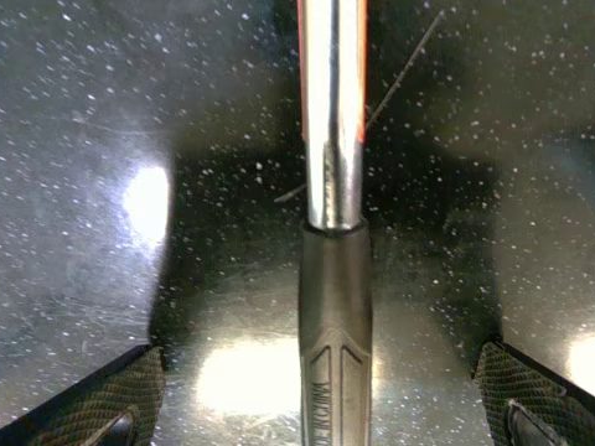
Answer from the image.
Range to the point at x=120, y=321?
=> 98 millimetres
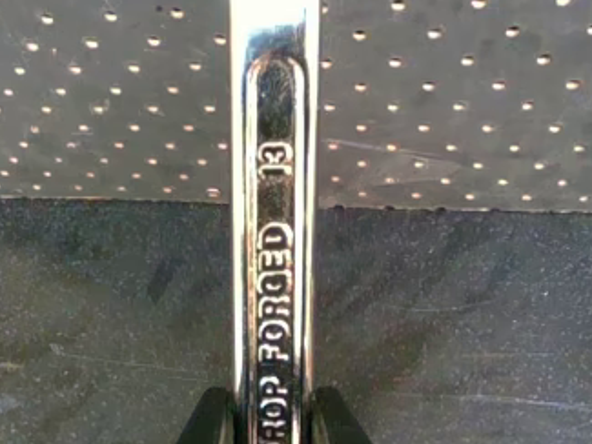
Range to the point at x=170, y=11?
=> 209 millimetres
